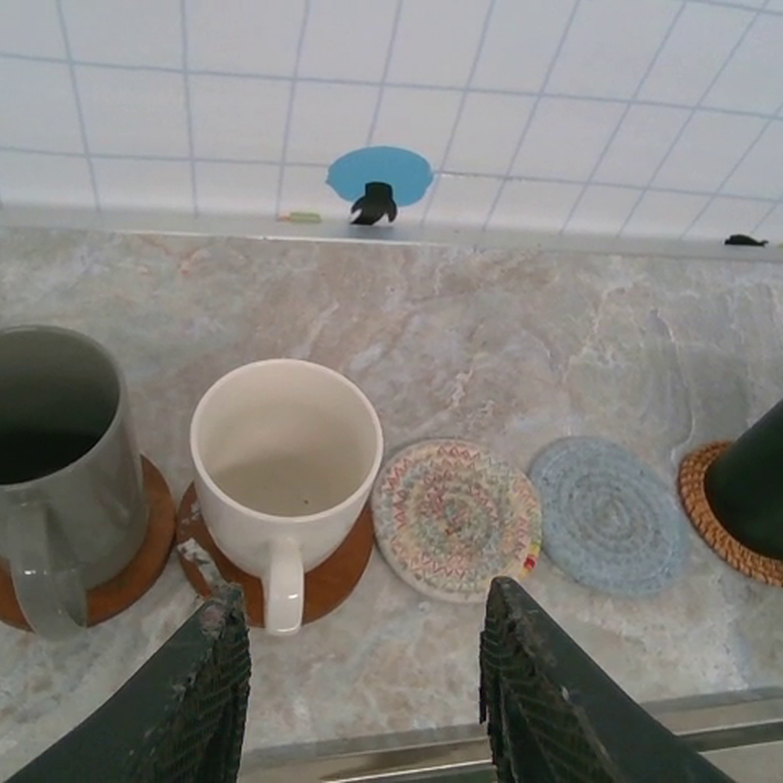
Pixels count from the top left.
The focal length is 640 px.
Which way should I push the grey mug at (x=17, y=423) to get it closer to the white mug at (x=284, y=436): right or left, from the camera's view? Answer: right
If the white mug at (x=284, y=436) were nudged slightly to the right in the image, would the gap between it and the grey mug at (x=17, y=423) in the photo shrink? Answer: no
